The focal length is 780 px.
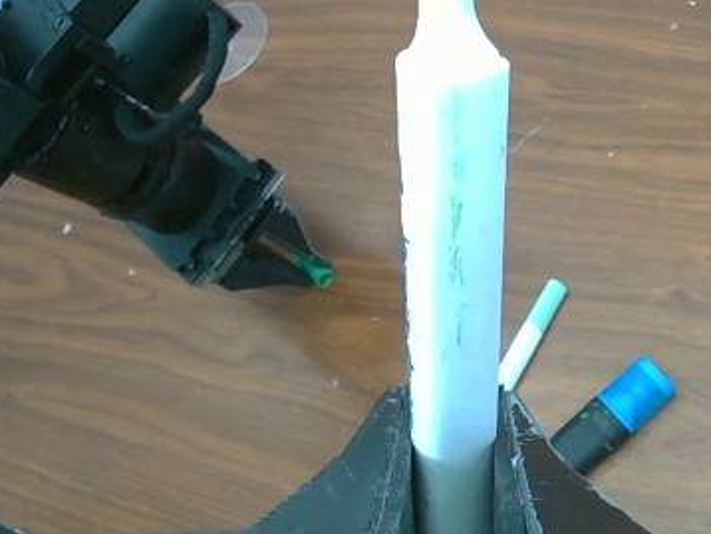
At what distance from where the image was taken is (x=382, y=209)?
525 mm

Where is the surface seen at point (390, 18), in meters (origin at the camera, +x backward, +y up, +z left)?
(-0.592, 0.184, -0.027)

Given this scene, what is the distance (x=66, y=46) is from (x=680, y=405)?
330mm

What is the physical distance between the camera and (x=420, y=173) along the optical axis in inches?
3.58

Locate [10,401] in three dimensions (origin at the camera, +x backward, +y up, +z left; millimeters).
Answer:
(-605, -100, 251)

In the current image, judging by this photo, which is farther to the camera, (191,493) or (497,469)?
(191,493)

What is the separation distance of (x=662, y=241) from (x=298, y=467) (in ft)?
0.829

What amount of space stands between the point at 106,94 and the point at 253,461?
0.237 m

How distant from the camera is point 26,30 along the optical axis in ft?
1.119

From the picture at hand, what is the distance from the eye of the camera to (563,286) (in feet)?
1.437

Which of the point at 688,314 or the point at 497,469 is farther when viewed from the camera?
the point at 688,314

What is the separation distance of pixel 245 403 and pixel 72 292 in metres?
0.193

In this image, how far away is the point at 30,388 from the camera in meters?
0.602

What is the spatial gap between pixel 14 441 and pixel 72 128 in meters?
0.316

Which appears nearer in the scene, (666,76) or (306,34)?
(666,76)

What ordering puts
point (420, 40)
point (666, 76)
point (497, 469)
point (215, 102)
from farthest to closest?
point (215, 102), point (666, 76), point (497, 469), point (420, 40)

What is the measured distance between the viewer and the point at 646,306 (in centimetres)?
41.7

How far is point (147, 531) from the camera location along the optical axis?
50.5 centimetres

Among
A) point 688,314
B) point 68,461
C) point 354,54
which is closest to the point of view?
point 688,314

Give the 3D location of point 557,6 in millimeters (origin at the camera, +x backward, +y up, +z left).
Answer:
(-528, 177, -138)

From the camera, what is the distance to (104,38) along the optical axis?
0.349 m

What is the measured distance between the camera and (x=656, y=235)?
430mm

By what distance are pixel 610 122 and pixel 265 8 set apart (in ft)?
1.042
